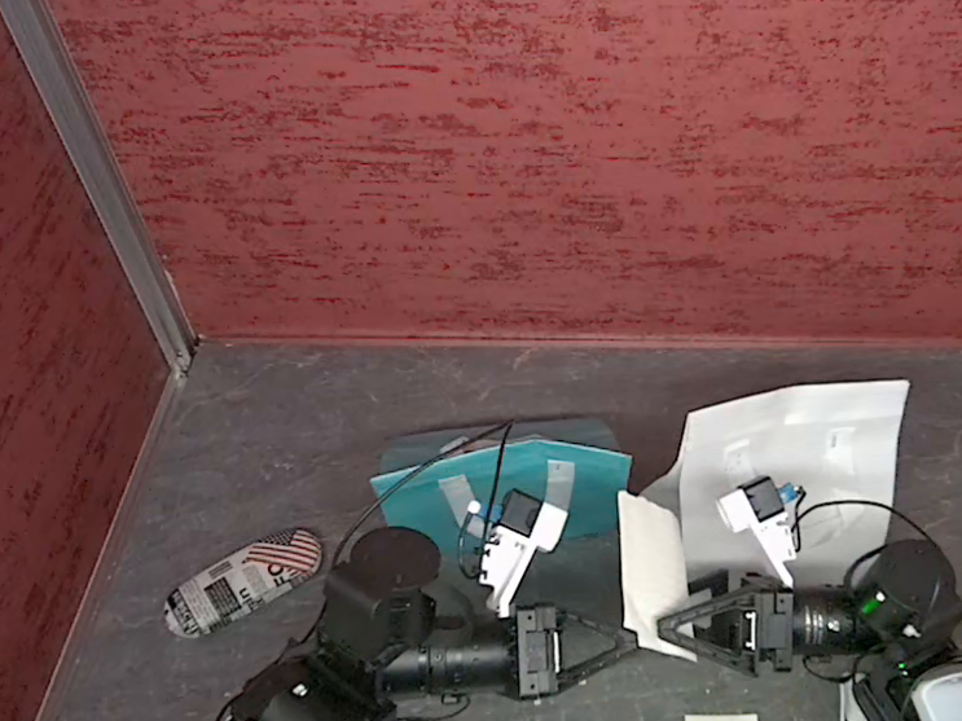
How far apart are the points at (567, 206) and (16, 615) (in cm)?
72.1
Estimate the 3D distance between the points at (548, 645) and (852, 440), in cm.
39.4
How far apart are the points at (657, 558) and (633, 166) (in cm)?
48.3
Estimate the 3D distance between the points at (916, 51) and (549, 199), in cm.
41.5
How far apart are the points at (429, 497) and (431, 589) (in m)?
0.255
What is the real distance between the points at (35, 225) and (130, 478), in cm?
33.2
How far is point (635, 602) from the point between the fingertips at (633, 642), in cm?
3.5
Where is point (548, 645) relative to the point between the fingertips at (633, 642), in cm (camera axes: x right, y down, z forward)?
-6.2, -0.7, -4.1
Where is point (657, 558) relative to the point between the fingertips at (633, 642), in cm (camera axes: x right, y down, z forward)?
2.3, -5.3, 7.6
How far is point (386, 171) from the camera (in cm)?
106.2
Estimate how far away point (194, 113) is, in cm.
100.7
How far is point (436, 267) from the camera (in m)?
1.168
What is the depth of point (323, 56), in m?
0.950
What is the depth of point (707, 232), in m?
1.124
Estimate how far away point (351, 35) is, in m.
0.936
